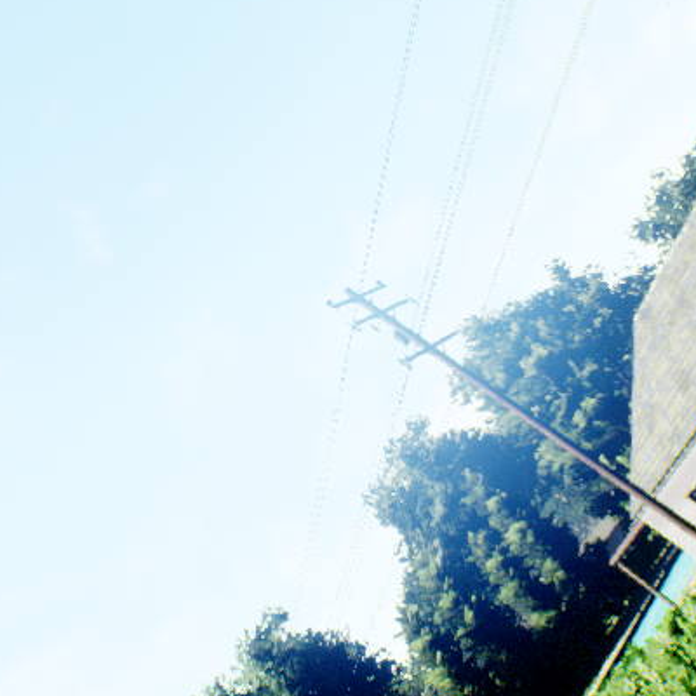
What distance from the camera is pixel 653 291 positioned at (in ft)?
78.4

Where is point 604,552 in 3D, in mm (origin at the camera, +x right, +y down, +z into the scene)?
(21810, 17013, 48213)

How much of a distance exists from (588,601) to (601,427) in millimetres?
13856

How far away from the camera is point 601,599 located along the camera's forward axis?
45.6 metres

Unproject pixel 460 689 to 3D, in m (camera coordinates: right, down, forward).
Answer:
(7.94, 23.54, 40.53)

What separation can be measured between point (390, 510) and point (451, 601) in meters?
23.0

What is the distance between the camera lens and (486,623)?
43478 mm

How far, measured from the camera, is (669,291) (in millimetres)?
22685

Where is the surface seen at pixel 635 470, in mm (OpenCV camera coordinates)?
(11866, 4921, 23139)

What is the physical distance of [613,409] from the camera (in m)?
49.6

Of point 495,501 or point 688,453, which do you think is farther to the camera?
point 495,501

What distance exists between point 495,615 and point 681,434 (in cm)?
2933

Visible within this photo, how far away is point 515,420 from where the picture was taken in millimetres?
53705

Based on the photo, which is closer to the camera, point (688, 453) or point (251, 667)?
point (688, 453)

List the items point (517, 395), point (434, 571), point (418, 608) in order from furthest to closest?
point (418, 608) > point (517, 395) > point (434, 571)

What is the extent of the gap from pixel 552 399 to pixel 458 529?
1680cm

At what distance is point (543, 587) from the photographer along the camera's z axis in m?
46.2

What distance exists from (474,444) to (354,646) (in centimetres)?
2555

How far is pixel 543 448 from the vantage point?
2181 inches

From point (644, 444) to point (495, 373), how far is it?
36.2 meters

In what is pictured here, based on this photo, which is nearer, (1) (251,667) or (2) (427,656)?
(2) (427,656)

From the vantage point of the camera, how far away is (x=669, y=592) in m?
38.9

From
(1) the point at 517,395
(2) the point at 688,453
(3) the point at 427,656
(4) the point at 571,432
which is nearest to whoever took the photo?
(2) the point at 688,453
